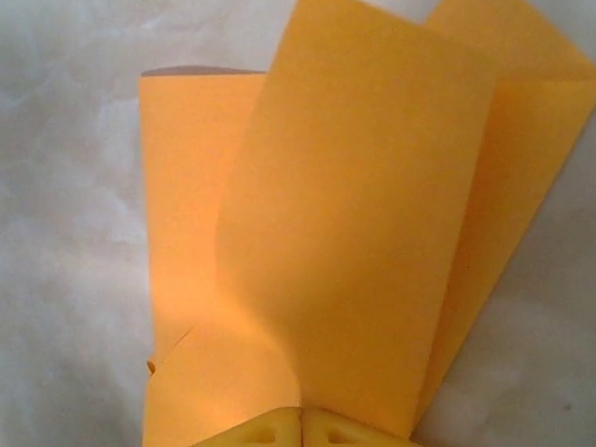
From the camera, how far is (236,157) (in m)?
0.09

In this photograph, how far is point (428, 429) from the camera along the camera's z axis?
79mm

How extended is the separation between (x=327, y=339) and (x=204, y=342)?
0.098ft

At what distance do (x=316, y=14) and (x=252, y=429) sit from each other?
60 mm

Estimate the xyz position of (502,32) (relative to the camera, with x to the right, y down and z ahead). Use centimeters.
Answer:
(2.3, -2.2, 6.3)

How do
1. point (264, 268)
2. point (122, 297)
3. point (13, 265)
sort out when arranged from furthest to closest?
1. point (13, 265)
2. point (122, 297)
3. point (264, 268)

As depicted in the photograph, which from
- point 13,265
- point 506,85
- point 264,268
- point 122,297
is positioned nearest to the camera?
point 506,85

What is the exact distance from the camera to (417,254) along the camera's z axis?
74mm

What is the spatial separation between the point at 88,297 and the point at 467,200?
0.09m

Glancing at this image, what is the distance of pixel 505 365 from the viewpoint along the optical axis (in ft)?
0.23

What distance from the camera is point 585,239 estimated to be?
0.06m

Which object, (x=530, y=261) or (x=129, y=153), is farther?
(x=129, y=153)

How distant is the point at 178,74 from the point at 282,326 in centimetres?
4.7

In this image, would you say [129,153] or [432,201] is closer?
[432,201]

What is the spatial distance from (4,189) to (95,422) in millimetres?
64

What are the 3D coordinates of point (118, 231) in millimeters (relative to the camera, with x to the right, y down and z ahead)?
(-38, 2, 115)

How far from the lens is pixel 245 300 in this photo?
9.3 cm

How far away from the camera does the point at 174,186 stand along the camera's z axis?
10.1cm

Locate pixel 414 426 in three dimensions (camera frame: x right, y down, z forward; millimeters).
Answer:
(17, 30, 80)

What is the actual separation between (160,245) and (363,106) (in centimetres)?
5.2

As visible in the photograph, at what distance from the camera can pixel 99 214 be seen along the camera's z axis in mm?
117

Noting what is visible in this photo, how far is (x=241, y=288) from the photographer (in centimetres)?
9.3

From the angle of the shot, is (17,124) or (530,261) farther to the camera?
(17,124)
